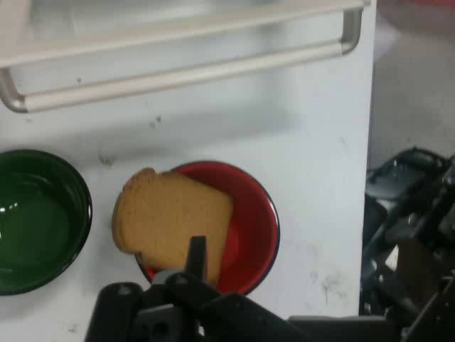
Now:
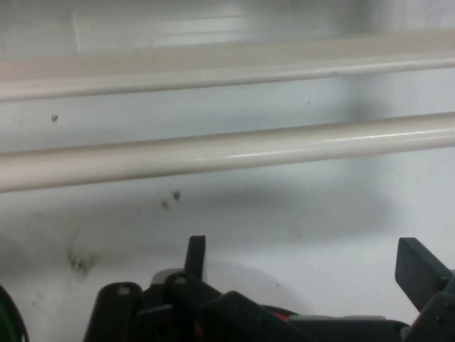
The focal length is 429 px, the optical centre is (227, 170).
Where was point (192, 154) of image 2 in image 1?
[161, 79]
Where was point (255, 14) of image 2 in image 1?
[197, 1]
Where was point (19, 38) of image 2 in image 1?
[47, 32]
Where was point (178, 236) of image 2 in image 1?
[162, 141]
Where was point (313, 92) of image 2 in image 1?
[239, 48]
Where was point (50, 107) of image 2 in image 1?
[74, 73]
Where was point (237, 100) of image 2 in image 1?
[190, 57]
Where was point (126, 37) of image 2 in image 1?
[115, 25]
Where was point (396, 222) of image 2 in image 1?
[293, 120]
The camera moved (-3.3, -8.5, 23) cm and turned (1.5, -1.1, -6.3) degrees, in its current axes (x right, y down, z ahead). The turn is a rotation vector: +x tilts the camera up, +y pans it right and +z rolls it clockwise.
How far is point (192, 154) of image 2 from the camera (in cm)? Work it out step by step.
In image 1: (161, 79)
Lens distortion: small
Without the rotation = (161, 79) rotated by (-1.5, 1.1, 6.3) degrees = (179, 85)
Parallax in y = 85 - 154 = -69 px
Pixels from centre = 85 - 170 = -85 px
Depth = (focal length × move down - pixels from centre × move ahead) / parallax = (429 × (-8.5) - (-85) × 23) / (-69) = (-3646.5 - (-1955)) / (-69) = -1691.5 / (-69) = 24.5 cm
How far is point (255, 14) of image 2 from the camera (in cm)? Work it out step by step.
In image 1: (197, 1)
Lens distortion: small
Without the rotation = (197, 1) rotated by (-1.5, 1.1, 6.3) degrees = (223, 12)
Parallax in x = 223 - 255 = -32 px
Pixels from centre = 223 - 227 = -4 px
Depth = (focal length × move right - pixels from centre × move ahead) / parallax = (429 × (-3.3) - (-4) × 23) / (-32) = (-1415.7 - (-92)) / (-32) = -1323.7 / (-32) = 41.4 cm
